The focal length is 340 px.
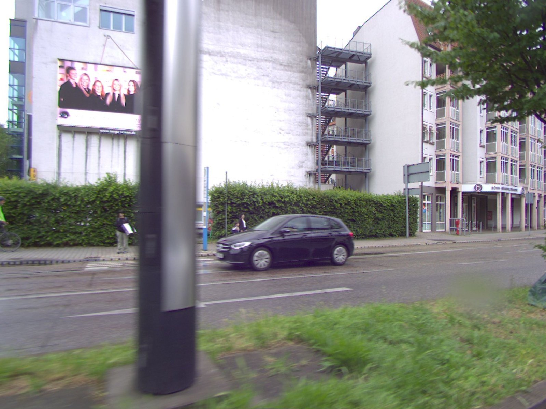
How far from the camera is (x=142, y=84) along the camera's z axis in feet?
7.34

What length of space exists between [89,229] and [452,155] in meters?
29.7

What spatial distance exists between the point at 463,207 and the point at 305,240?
3153cm

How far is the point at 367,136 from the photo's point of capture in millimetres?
35923

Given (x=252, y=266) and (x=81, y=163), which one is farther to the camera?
(x=81, y=163)

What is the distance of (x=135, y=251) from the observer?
1271 cm

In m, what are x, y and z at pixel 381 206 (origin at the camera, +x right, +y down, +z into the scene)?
(7.06, 0.09, 22.00)

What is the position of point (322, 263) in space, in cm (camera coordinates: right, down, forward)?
(149, 173, 1017)

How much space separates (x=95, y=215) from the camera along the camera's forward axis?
14392 mm

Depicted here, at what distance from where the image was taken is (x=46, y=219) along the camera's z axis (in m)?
13.7

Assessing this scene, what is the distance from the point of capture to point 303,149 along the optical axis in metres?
34.7

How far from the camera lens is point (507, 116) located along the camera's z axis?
5.56m

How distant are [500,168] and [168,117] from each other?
38131mm

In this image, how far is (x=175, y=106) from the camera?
2281mm

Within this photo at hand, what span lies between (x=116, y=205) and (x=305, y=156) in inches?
909

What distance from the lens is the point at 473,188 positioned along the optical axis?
102 feet

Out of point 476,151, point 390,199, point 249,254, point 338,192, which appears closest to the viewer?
point 249,254

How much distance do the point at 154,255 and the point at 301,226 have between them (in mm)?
5890

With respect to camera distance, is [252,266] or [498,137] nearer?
[252,266]

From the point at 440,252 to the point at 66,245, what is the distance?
15.2 meters

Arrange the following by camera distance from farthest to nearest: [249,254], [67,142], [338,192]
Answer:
[67,142] > [338,192] > [249,254]

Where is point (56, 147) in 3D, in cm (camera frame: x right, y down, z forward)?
(-1828, -460, 2825)
